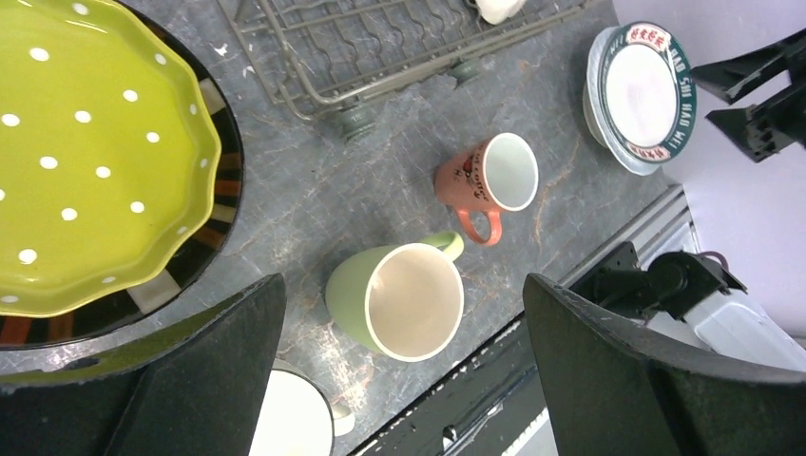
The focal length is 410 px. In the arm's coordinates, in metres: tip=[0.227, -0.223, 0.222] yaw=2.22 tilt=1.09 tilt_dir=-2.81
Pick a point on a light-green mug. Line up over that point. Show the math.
Light-green mug: pixel (393, 290)
Spot straight below the gripper: (268, 279)
Error right in the picture ≈ 0.102 m
Error up in the picture ≈ -0.010 m
Picture right, in the arm's axes = (cos(yaw), sin(yaw)) = (cos(2.22), sin(2.22)) = (-0.605, 0.797)
Picture up, in the arm's axes = (-sin(yaw), cos(yaw)) = (-0.797, -0.605)
Move = error right × picture right + error up × picture up = 0.102 × (-0.605, 0.797) + (-0.010) × (-0.797, -0.605) = (-0.054, 0.087) m
Target = tip + move = (0.227, -0.223) + (-0.054, 0.087) = (0.173, -0.136) m
Distance to move = √((-0.054)² + 0.087²) = 0.102 m
Lined up before moving (within 0.02 m)? 0.102 ≥ 0.02, so no
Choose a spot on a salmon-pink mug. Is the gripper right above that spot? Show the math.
Salmon-pink mug: pixel (485, 182)
Spot straight below the gripper: (268, 279)
Error right in the picture ≈ 0.153 m
Error up in the picture ≈ 0.080 m
Picture right, in the arm's axes = (cos(yaw), sin(yaw)) = (cos(2.22), sin(2.22)) = (-0.605, 0.797)
Picture up, in the arm's axes = (-sin(yaw), cos(yaw)) = (-0.797, -0.605)
Move = error right × picture right + error up × picture up = 0.153 × (-0.605, 0.797) + 0.080 × (-0.797, -0.605) = (-0.156, 0.074) m
Target = tip + move = (0.227, -0.223) + (-0.156, 0.074) = (0.071, -0.149) m
Distance to move = √((-0.156)² + 0.074²) = 0.173 m
Lined up (within 0.02 m)? 0.173 ≥ 0.02, so no
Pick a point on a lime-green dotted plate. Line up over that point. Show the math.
Lime-green dotted plate: pixel (110, 146)
Spot straight below the gripper: (268, 279)
Error right in the picture ≈ -0.109 m
Error up in the picture ≈ 0.084 m
Picture right, in the arm's axes = (cos(yaw), sin(yaw)) = (cos(2.22), sin(2.22)) = (-0.605, 0.797)
Picture up, in the arm's axes = (-sin(yaw), cos(yaw)) = (-0.797, -0.605)
Move = error right × picture right + error up × picture up = -0.109 × (-0.605, 0.797) + 0.084 × (-0.797, -0.605) = (-0.001, -0.138) m
Target = tip + move = (0.227, -0.223) + (-0.001, -0.138) = (0.226, -0.361) m
Distance to move = √((-0.001)² + (-0.138)²) = 0.138 m
Lined up before moving (within 0.02 m)? 0.138 ≥ 0.02, so no
